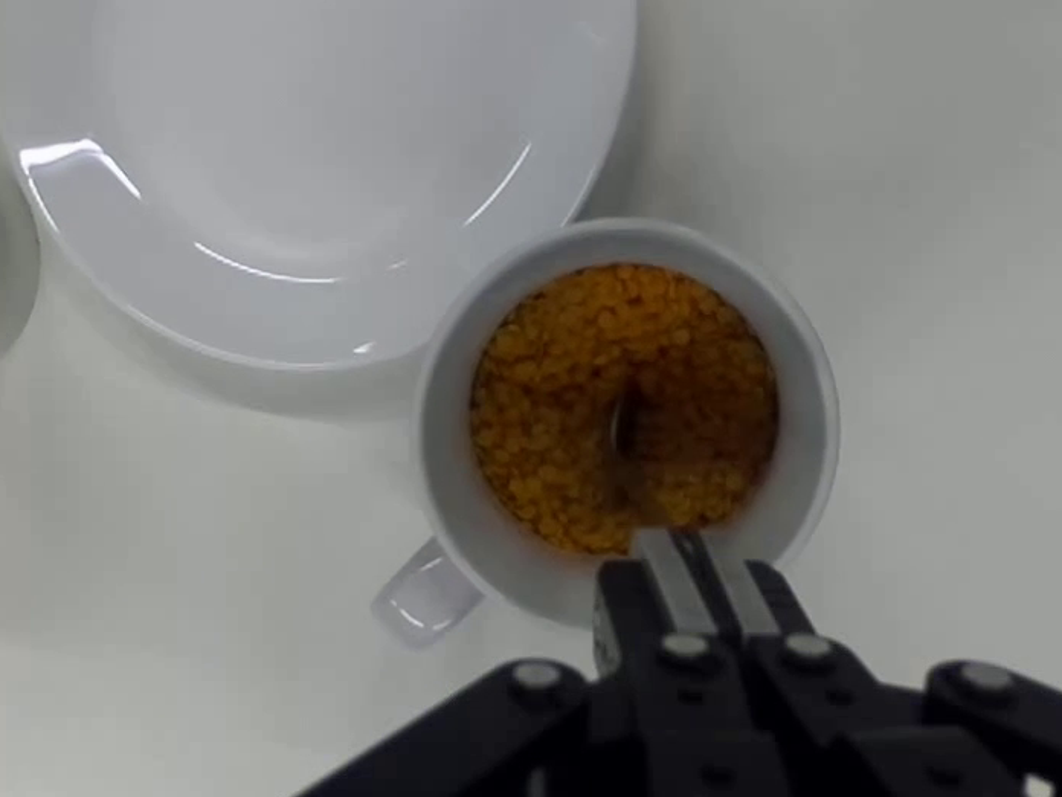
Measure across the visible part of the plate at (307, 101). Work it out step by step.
Physical span ≈ 18.3 cm
Opposite edges: (11, 147), (608, 147)
Span in the image = 608 - 11 = 597 px
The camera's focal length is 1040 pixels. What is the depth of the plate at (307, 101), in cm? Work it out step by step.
Depth = focal length · physical span / span in the image = 1040 · 18.3 / 597 = 31.9 cm
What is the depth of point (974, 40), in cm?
28.3
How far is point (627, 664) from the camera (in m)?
0.120
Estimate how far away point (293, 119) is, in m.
0.311
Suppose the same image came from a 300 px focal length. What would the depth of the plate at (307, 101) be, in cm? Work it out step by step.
Depth = focal length · physical span / span in the image = 300 · 18.3 / 597 = 9.2 cm
